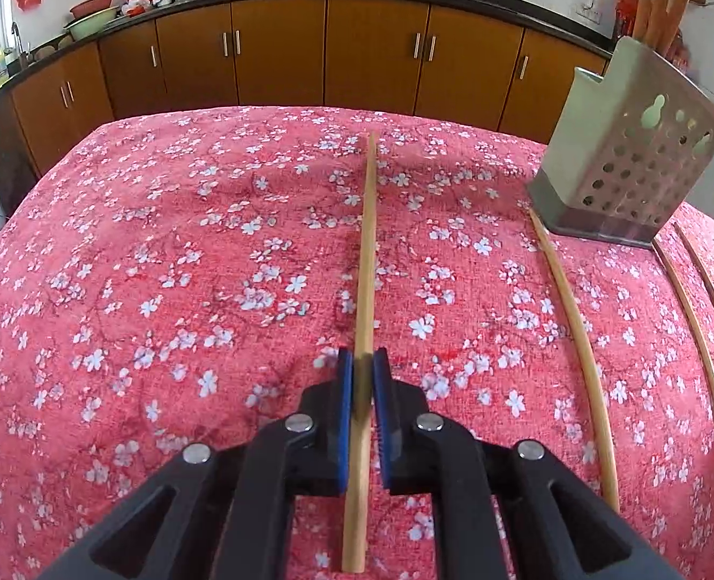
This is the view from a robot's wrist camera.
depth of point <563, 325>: 0.148 m
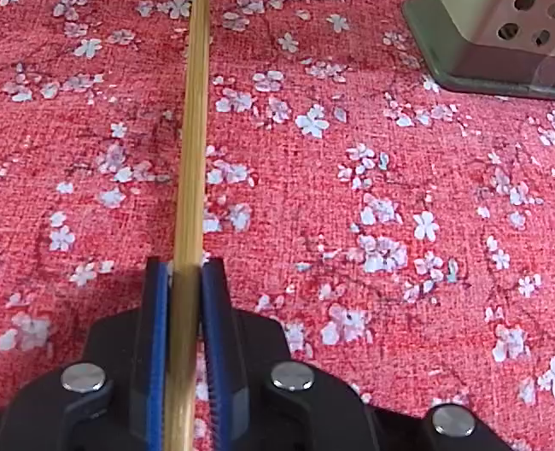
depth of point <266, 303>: 0.134 m
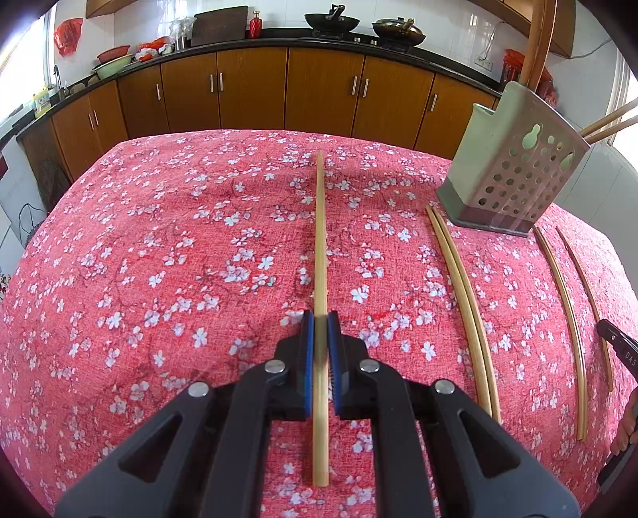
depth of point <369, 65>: 0.920 m
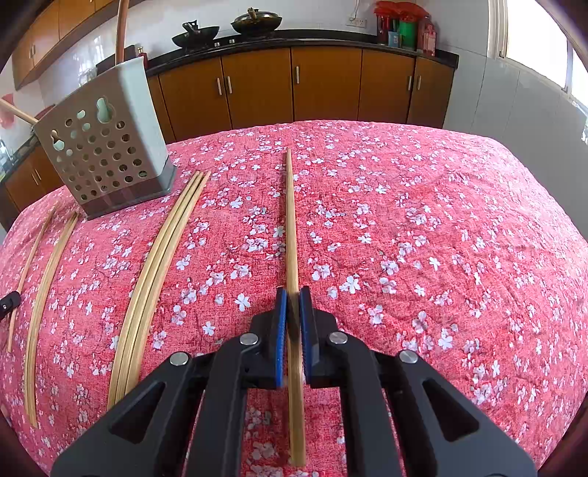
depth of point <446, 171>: 0.227 m
